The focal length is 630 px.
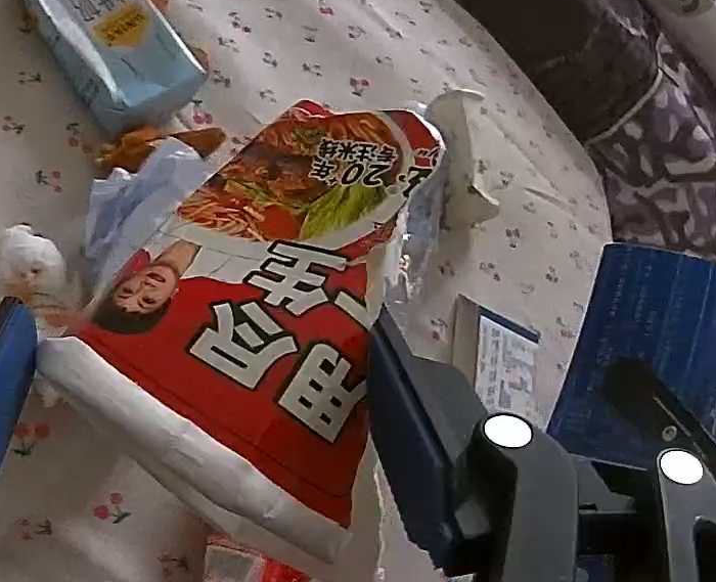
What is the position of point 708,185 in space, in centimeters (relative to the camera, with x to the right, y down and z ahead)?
(39.2, -8.8, 61.2)

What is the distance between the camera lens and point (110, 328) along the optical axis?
10.3 centimetres

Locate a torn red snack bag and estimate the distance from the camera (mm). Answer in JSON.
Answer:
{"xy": [257, 305], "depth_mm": 112}

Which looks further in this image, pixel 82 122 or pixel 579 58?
pixel 579 58

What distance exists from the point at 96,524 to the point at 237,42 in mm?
289

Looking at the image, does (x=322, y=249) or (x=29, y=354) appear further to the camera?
(x=322, y=249)

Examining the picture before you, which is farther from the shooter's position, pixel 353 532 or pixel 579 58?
pixel 579 58

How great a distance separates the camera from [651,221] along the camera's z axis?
0.642m

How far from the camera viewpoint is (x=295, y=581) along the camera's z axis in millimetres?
230

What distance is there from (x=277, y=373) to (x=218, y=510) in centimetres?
2.5

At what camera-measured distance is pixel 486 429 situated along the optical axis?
86 millimetres

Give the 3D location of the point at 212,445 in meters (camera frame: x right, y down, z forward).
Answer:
(-0.022, 0.025, 0.097)

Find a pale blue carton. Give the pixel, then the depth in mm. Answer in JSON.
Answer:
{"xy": [108, 39], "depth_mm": 281}

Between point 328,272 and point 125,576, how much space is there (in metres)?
0.181

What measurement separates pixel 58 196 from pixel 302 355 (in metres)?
0.207

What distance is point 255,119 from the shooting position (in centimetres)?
34.9

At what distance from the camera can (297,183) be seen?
13.3cm

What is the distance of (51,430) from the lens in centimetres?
22.9

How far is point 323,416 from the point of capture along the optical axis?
0.106m
